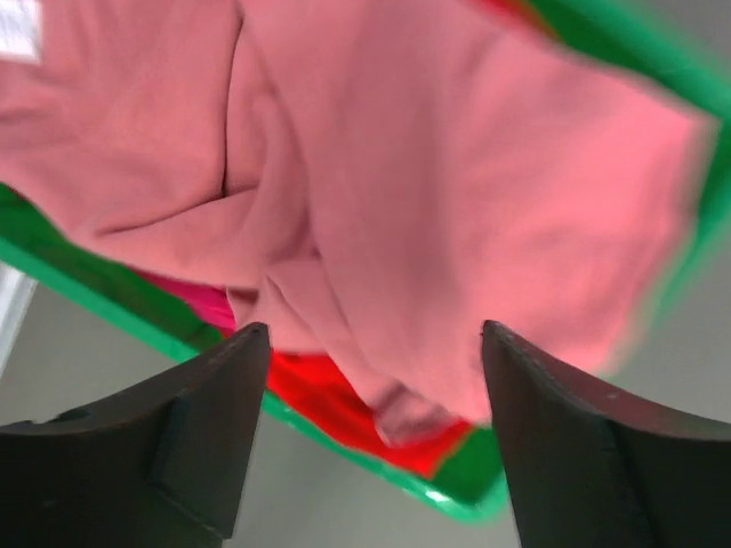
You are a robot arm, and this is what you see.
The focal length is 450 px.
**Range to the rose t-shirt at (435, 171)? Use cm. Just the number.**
16.3

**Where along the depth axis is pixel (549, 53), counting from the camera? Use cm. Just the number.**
16.4

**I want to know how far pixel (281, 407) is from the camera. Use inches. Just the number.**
8.7

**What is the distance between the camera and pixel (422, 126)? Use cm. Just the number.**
16.4

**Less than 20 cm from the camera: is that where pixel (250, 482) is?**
No

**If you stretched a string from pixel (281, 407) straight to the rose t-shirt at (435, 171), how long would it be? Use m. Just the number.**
0.137

